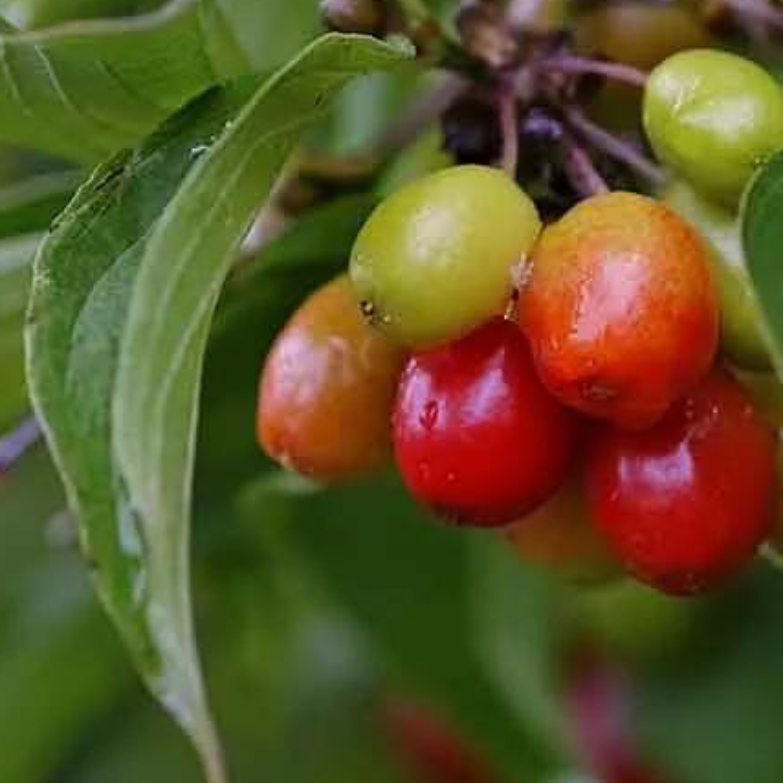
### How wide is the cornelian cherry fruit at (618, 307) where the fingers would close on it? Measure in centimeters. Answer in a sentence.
The real-world width of the cornelian cherry fruit at (618, 307) is close to 1.5 cm.

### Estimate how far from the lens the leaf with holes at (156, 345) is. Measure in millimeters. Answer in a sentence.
Relative to the camera, the leaf with holes at (156, 345) sits at a depth of 249 mm.

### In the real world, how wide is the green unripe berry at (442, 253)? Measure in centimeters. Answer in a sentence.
A grasp on the green unripe berry at (442, 253) requires a jaw opening of about 1.2 cm.

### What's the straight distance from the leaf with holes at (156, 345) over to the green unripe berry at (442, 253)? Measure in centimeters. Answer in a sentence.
Between the leaf with holes at (156, 345) and the green unripe berry at (442, 253), the distance is 2.2 cm.

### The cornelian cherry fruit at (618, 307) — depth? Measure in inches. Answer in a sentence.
Seen from the camera, the cornelian cherry fruit at (618, 307) lies at a depth of 10.0 in.

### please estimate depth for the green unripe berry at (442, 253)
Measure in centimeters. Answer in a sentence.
The estimated depth of the green unripe berry at (442, 253) from the camera is 25.8 cm.

